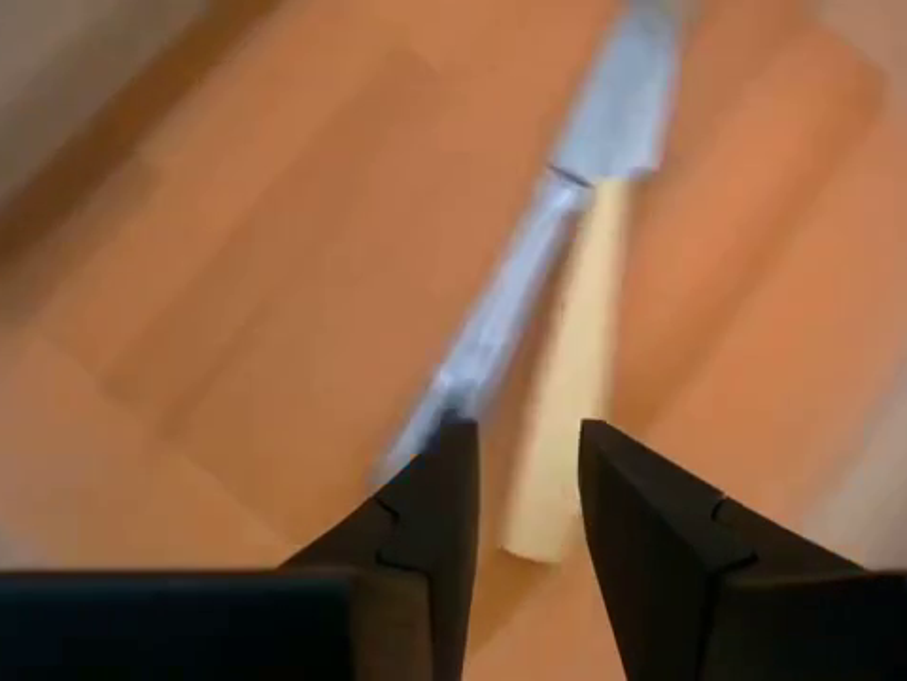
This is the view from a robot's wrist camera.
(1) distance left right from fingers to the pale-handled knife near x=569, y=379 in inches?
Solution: Right 0.6 in
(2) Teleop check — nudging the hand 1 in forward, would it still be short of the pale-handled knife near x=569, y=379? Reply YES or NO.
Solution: YES
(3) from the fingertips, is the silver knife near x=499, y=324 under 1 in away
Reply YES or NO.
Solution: NO
